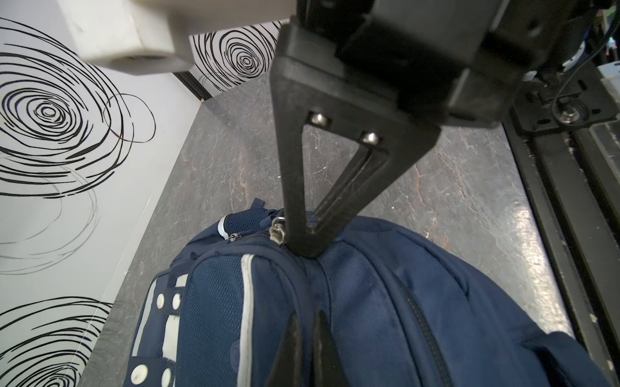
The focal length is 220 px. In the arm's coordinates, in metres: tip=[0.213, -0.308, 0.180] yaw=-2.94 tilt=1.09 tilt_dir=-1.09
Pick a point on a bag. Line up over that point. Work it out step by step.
Bag: at (308, 321)
Going straight down, the gripper lands at: (382, 331)
Gap right in the picture ≈ 0.006 m (measured in the arm's xy plane; from this camera angle, the point appears left of the landing spot)
Gap up in the picture ≈ 0.000 m
Picture right, in the arm's axes = (cos(yaw), sin(yaw)) = (cos(-2.94), sin(-2.94)) = (-0.980, -0.200)
Picture up, in the arm's axes = (-sin(yaw), cos(yaw)) = (0.200, -0.980)
Move = gap right × picture right + gap up × picture up = 0.006 × (-0.980, -0.200) + 0.000 × (0.200, -0.980) = (-0.006, -0.001) m
Goal = tip + move = (0.213, -0.308) + (-0.006, -0.001) = (0.207, -0.309) m
Distance to move = √((-0.006)² + (-0.001)²) = 0.006 m
Lined up before moving (within 0.02 m)? 0.006 < 0.02, so yes
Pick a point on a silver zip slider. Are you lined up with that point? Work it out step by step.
Silver zip slider: at (276, 230)
Going straight down, the gripper lands at: (382, 331)
Gap right in the picture ≈ -0.012 m
Gap up in the picture ≈ 0.039 m
Picture right, in the arm's axes = (cos(yaw), sin(yaw)) = (cos(-2.94), sin(-2.94)) = (-0.980, -0.200)
Picture up, in the arm's axes = (-sin(yaw), cos(yaw)) = (0.200, -0.980)
Move = gap right × picture right + gap up × picture up = -0.012 × (-0.980, -0.200) + 0.039 × (0.200, -0.980) = (0.020, -0.036) m
Goal = tip + move = (0.213, -0.308) + (0.020, -0.036) = (0.233, -0.344) m
Distance to move = √(0.020² + (-0.036)²) = 0.041 m
Lined up (within 0.02 m)? 0.041 ≥ 0.02, so no
